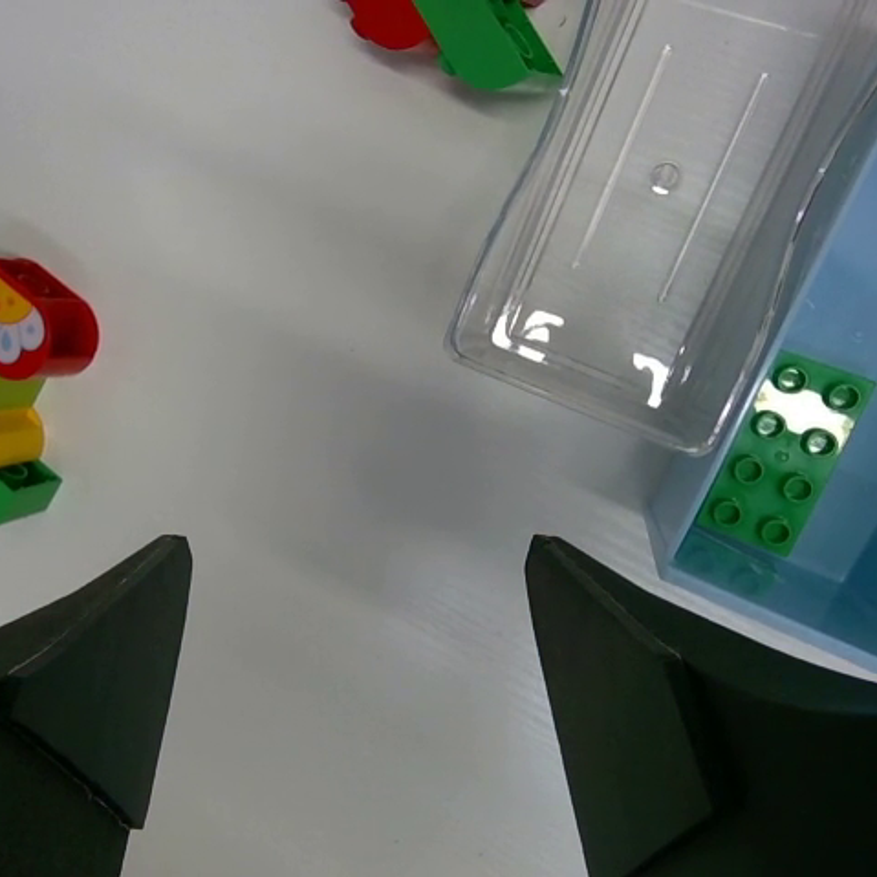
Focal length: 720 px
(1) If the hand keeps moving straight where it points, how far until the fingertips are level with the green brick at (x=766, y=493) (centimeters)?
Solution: roughly 6.1cm
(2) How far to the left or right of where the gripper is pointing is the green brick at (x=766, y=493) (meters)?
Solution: right: 0.134m
